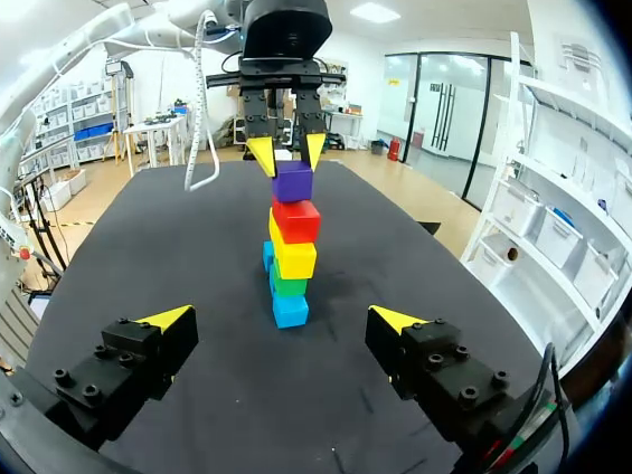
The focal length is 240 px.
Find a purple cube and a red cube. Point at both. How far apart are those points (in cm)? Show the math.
Purple cube: at (294, 181), depth ≈ 20.3 cm
Red cube: at (296, 218), depth ≈ 20.6 cm
Gap across the image ≈ 3.2 cm
Depth gap = 20.6 - 20.3 = 0.3 cm
Straight-line distance = sqrt(gap across the image^2 + depth gap^2) = sqrt(3.2^2 + 0.3^2) = 3.2 cm
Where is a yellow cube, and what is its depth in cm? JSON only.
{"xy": [296, 257], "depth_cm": 20.8}
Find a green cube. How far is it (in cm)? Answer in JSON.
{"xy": [286, 287], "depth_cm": 22.8}
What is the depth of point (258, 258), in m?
0.333
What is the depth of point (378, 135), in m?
4.838
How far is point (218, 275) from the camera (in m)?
0.295
